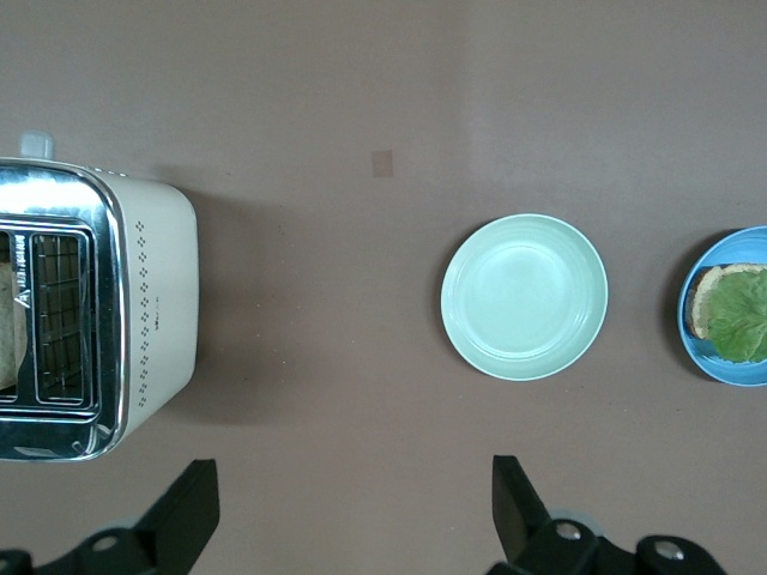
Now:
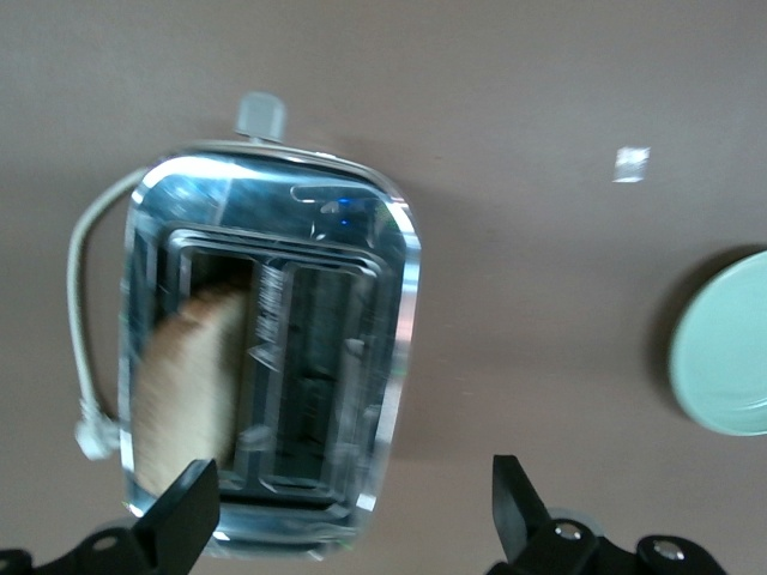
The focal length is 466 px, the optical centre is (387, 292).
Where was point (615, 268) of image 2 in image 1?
[387, 246]
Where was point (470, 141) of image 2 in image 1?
[251, 158]
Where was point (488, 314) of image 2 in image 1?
[289, 292]
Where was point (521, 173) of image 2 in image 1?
[295, 178]
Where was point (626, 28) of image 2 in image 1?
[355, 64]
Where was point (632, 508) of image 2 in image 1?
[452, 459]
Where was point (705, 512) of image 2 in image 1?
[520, 459]
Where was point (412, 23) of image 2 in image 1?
[194, 78]
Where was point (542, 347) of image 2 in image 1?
[339, 317]
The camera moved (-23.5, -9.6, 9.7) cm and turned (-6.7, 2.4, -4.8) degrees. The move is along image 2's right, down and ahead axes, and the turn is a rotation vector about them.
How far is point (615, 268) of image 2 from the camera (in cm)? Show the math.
Same point in image 1: (387, 246)
Lens distortion: small
Corrected for the turn = (387, 246) rotated by (6.7, -2.4, 4.8) degrees = (374, 189)
Parallax in x = 374 - 615 = -241 px
Pixels from centre = 374 - 387 = -13 px
Depth = (focal length * move right - pixels from centre * move ahead) / parallax = (466 * (-23.5) - (-13) * 9.7) / (-241) = (-10951 - (-126.1)) / (-241) = -10824.9 / (-241) = 44.9 cm
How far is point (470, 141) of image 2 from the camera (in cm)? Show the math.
Same point in image 1: (251, 158)
Lens distortion: small
Corrected for the turn = (251, 158) rotated by (6.7, -2.4, 4.8) degrees = (238, 82)
Parallax in x = 238 - 470 = -232 px
Pixels from centre = 238 - 387 = -149 px
Depth = (focal length * move right - pixels from centre * move ahead) / parallax = (466 * (-23.5) - (-149) * 9.7) / (-232) = (-10951 - (-1445.3)) / (-232) = -9505.7 / (-232) = 41.0 cm
